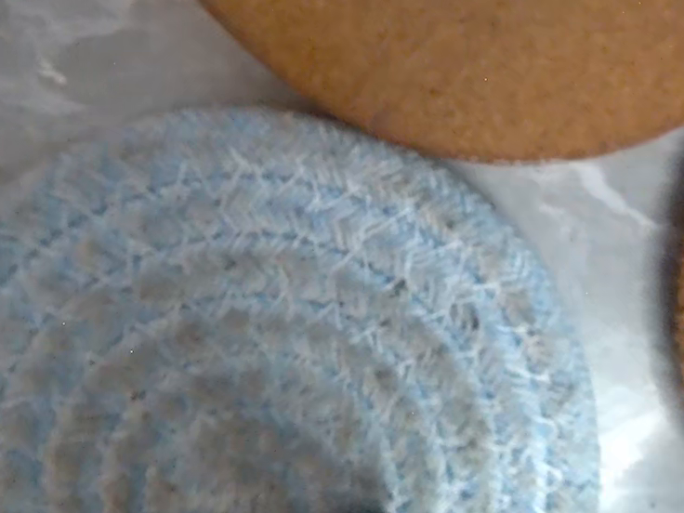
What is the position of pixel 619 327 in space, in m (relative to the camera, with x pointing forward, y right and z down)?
(0.102, 0.045, 0.011)

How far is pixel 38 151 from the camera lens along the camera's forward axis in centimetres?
8.9

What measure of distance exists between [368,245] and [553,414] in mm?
40

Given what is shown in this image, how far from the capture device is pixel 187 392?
94 mm

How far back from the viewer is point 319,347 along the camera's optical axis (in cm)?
9.4

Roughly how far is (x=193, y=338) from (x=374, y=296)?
27mm

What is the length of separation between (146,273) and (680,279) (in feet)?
0.266

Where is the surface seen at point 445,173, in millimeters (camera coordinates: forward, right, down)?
(91, 15, -12)

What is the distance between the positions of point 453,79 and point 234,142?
0.031 metres

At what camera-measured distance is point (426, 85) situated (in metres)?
0.083

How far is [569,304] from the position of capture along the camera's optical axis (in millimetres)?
100

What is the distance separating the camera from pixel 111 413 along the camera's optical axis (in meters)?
0.094

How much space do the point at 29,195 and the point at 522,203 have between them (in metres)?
0.072

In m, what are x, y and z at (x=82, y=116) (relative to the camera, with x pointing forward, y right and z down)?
(0.088, -0.036, -0.019)

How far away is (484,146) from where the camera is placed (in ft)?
0.280

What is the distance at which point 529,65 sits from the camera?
84mm

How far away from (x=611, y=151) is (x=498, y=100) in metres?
0.018

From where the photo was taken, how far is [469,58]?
0.083 metres
